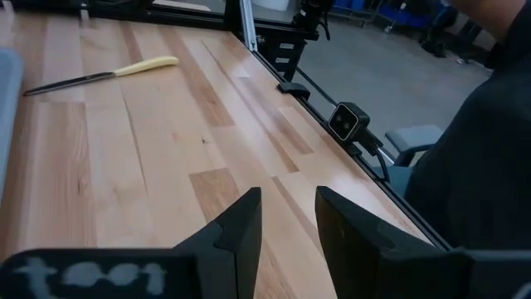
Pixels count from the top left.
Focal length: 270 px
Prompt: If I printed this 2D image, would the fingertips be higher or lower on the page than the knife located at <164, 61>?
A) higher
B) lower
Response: B)

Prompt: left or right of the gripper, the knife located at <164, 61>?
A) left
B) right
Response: A)

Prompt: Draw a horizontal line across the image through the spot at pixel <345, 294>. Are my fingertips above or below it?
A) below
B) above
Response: B)

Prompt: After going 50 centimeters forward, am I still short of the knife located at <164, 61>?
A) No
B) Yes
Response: A)

